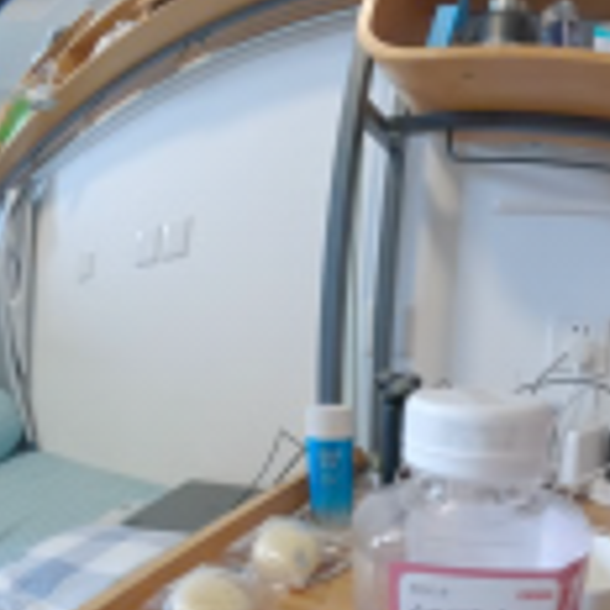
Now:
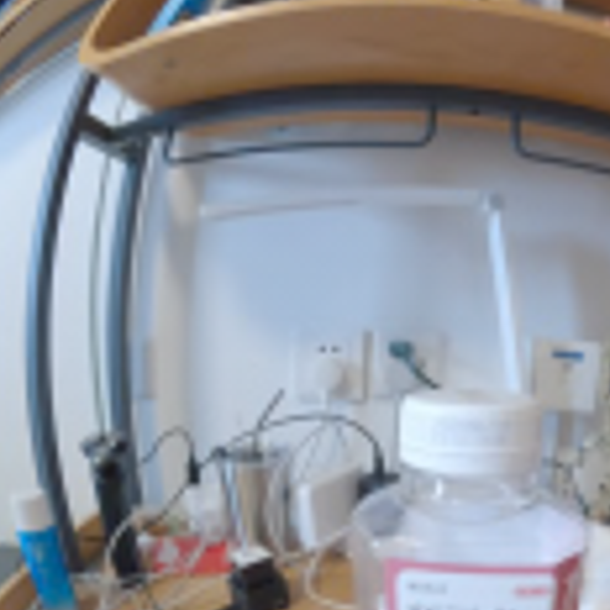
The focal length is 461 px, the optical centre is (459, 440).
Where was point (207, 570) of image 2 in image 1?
hidden
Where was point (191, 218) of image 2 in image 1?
[454, 208]
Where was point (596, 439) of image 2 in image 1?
out of view
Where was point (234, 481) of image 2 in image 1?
hidden
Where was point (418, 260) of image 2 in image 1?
out of view
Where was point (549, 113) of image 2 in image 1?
out of view
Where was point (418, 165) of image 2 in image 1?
out of view
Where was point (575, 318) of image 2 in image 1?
out of view
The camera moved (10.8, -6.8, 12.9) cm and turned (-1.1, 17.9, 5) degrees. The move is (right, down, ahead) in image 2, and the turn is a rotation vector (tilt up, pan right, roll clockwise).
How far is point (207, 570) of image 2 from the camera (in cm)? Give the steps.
Same point in image 1: hidden, so can't triangulate
Depth by eye ≈ 41.3 cm
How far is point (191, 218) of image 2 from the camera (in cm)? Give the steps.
Same point in image 1: (454, 208)
Lens distortion: too large to triangulate
Depth by eye ≈ 45.3 cm
